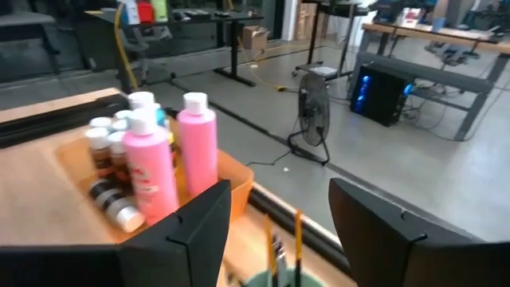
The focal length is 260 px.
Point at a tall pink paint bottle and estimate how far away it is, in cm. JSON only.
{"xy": [197, 115], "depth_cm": 33.7}
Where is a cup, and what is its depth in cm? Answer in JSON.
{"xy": [438, 22], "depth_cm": 228.6}
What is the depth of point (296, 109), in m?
2.654
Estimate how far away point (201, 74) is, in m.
3.359
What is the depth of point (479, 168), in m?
2.006
